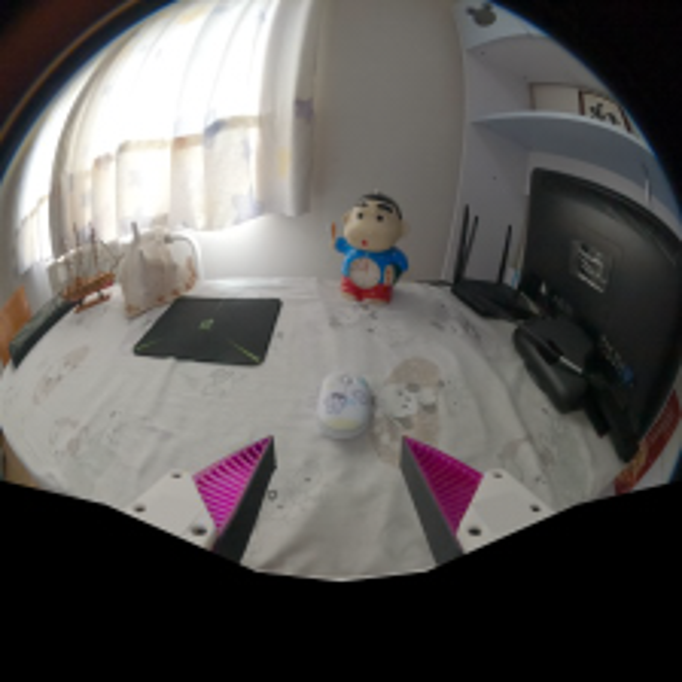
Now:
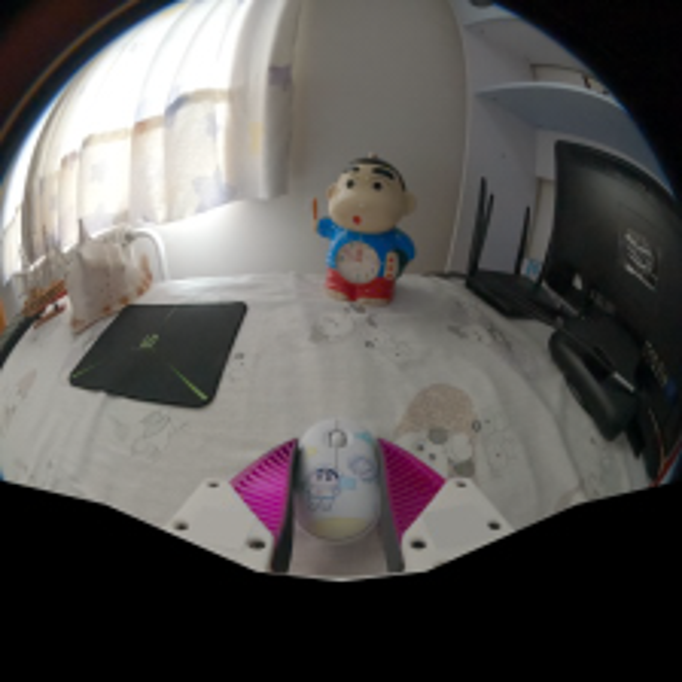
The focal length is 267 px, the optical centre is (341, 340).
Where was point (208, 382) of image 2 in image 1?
[259, 350]
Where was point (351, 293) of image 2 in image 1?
[359, 295]
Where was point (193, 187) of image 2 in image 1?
[231, 202]
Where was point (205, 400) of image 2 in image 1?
[257, 361]
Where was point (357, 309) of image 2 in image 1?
[363, 306]
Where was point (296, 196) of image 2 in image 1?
[317, 214]
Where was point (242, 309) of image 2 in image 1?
[277, 303]
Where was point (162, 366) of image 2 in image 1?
[222, 340]
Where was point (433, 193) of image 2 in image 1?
[431, 212]
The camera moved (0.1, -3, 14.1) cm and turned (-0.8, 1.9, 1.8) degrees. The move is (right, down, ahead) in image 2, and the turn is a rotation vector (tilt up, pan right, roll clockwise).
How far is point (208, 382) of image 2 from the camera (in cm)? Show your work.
Same point in image 1: (259, 350)
Lens distortion: too large to triangulate
Depth by eye ≈ 25.3 cm
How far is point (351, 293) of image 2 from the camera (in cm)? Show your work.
Same point in image 1: (359, 295)
Lens distortion: small
With the camera's turn undone = (359, 295) rotated by (0.8, -1.9, -1.8) degrees = (349, 291)
Shift in x = 349 - 351 = -2 px, too small to triangulate
Depth by eye ≈ 40.9 cm
